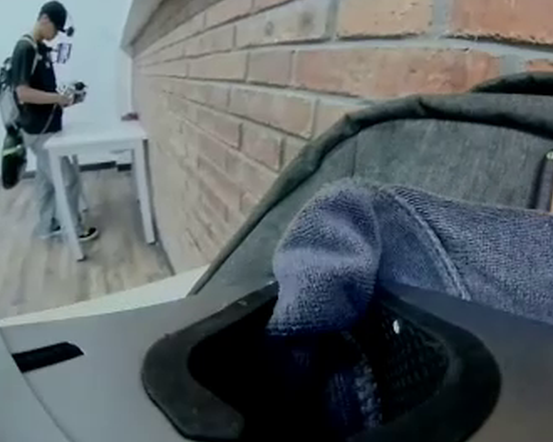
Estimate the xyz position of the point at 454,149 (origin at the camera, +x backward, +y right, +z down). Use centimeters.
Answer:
(-9.8, 8.4, -3.1)

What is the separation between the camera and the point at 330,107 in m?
0.24

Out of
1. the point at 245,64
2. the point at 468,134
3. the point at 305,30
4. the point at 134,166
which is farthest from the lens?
the point at 134,166

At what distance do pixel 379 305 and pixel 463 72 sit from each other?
0.553ft

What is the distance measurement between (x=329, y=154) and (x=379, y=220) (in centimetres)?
6.5

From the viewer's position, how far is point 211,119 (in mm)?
518

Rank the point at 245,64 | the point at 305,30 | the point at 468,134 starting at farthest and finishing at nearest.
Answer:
the point at 245,64
the point at 305,30
the point at 468,134

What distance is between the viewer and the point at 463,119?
97mm

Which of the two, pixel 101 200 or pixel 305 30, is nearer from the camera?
pixel 305 30

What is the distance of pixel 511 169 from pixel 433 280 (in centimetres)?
5.9

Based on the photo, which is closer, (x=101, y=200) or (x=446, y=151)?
(x=446, y=151)

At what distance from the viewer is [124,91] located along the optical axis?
2536 millimetres

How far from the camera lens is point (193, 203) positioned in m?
0.77

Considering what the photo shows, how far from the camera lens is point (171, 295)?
0.46 m

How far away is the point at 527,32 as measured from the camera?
8.2 centimetres

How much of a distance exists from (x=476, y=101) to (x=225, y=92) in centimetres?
44.2

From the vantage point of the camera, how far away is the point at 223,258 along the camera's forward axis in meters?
0.16

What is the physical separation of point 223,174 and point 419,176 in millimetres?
456

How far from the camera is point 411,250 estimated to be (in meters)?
0.09

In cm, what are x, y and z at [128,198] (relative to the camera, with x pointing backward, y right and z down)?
(-237.9, -144.1, -16.5)

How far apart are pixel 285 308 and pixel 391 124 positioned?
0.352 ft

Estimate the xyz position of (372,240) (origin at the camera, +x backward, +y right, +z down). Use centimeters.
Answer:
(-9.1, 3.5, 0.8)

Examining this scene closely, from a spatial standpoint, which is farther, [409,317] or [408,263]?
[408,263]
